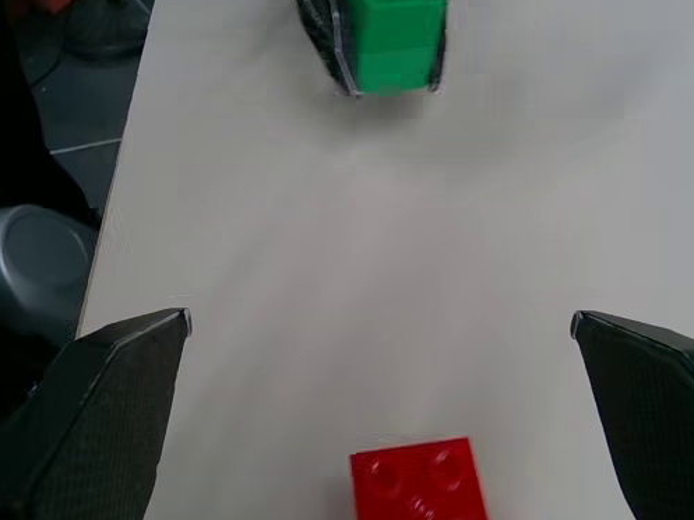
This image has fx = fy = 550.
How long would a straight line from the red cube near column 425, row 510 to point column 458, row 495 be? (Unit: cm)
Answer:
Estimated: 0.9 centimetres.
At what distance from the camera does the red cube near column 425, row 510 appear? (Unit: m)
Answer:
Somewhere near 0.125 metres.
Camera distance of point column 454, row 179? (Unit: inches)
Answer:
About 9.3 inches.
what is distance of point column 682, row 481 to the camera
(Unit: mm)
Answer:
Approximately 69 millimetres.
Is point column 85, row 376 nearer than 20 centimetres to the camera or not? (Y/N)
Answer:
Y
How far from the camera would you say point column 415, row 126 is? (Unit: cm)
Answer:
I'd say 25.5 centimetres.
